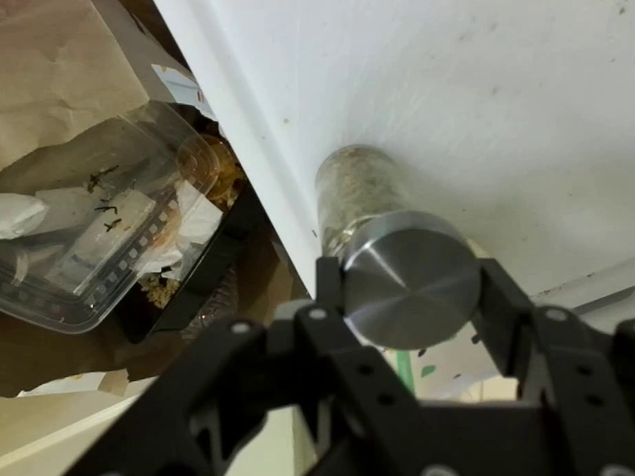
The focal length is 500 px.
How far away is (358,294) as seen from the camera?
0.503 ft

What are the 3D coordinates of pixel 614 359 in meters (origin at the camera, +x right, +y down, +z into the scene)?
(0.068, 0.028, 0.116)

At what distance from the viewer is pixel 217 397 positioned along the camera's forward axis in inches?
3.77

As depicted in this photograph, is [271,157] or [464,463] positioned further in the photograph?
[271,157]

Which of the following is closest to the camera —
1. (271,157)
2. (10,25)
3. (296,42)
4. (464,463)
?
(464,463)

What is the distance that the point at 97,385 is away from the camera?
44.6 centimetres

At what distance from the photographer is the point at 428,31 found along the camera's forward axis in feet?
0.726

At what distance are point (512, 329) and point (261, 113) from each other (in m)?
0.152

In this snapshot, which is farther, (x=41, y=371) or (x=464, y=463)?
(x=41, y=371)

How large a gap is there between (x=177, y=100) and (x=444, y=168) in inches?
8.12

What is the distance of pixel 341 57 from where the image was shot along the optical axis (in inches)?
8.84

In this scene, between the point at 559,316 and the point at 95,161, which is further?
the point at 95,161

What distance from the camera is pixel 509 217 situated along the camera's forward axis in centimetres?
27.1

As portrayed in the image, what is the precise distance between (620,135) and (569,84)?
0.041m

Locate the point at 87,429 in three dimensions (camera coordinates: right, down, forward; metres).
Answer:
(-0.417, 0.348, 0.912)

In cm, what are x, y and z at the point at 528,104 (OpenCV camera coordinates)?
(10.0, -6.4, 24.0)

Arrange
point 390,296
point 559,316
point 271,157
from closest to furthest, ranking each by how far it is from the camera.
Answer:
point 559,316
point 390,296
point 271,157

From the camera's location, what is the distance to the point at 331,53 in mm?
224

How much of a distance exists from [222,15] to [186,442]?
0.603ft

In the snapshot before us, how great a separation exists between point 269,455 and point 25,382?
21.8 cm

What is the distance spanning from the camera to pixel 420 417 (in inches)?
3.25

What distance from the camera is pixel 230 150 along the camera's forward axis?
0.469 meters

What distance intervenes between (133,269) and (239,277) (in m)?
0.105
